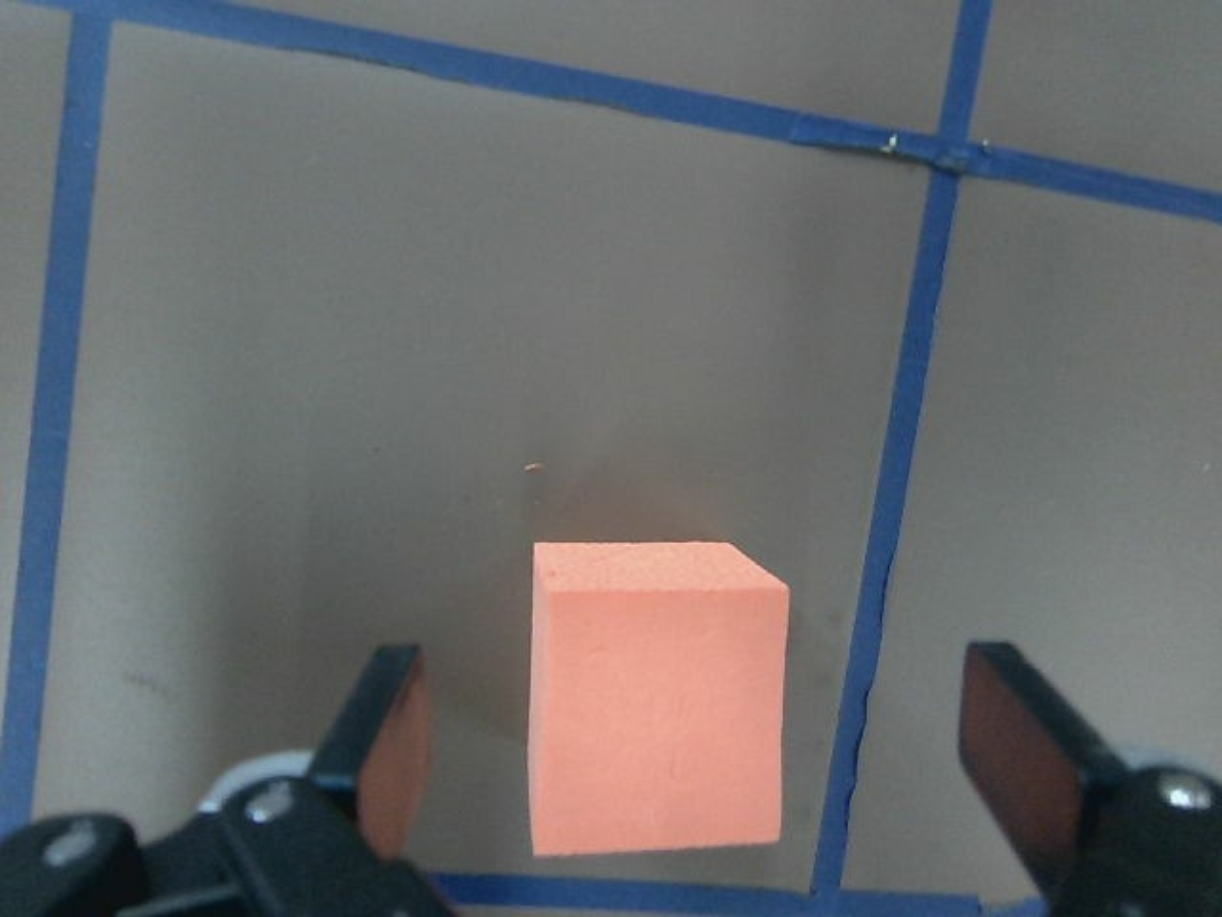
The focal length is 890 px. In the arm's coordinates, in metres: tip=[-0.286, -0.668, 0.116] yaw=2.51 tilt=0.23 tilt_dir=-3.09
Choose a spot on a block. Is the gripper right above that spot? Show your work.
Block: at (655, 639)
Going straight down, the gripper lands at: (648, 615)
Offset right in the image ~ 0.001 m
Offset up in the image ~ -0.005 m
Image right, in the arm's axes = (cos(yaw), sin(yaw)) = (cos(2.51), sin(2.51)) = (-0.807, 0.590)
Image up, in the arm's axes = (-sin(yaw), cos(yaw)) = (-0.590, -0.807)
Move = offset right * image right + offset up * image up = 0.001 * (-0.807, 0.590) + (-0.005) * (-0.590, -0.807) = (0.002, 0.005) m
New position = tip + move = (-0.286, -0.668) + (0.002, 0.005) = (-0.284, -0.663) m
Distance to move = sqrt(0.002**2 + 0.005**2) = 0.005 m
Lined up (within 0.02 m)? 0.005 < 0.02, so yes
